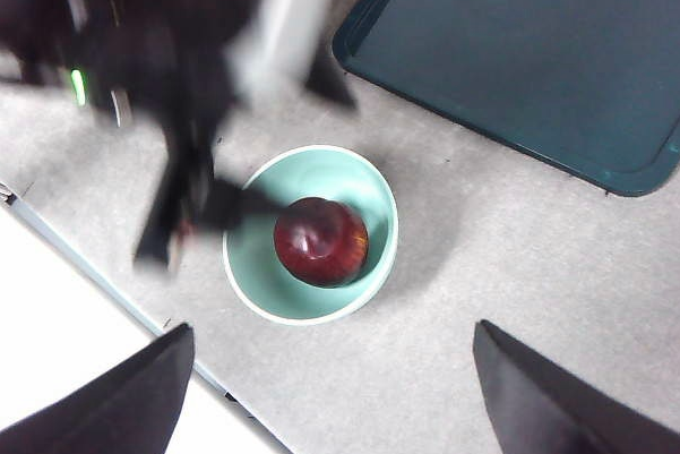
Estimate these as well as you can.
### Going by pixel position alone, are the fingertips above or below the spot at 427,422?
Above

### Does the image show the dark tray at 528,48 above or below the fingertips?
Above

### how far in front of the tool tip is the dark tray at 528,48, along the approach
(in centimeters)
28.5 cm

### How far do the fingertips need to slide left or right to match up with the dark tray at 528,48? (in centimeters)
14.1 cm right

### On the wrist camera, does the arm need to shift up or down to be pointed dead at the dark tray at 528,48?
Up

